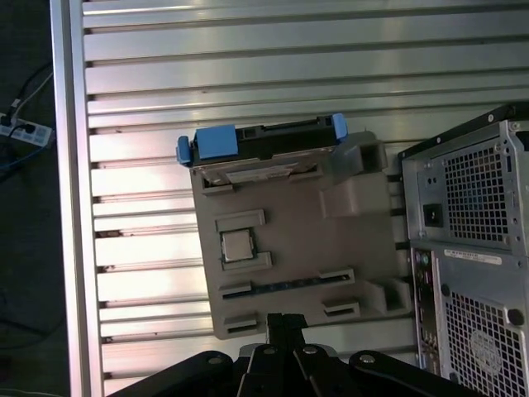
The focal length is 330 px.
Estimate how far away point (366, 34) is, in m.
0.390
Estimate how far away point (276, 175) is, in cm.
33.3
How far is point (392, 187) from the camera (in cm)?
38.4
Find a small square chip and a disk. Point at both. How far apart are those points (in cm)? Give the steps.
Small square chip: pixel (237, 246), depth ~ 35.8 cm
Disk: pixel (273, 136), depth ~ 22.5 cm
Difference across the image ~ 9.9 cm
Depth difference = 35.8 - 22.5 = 13.3 cm
Straight-line distance = sqrt(difference across the image**2 + depth difference**2) = sqrt(9.9**2 + 13.3**2) = 16.6 cm
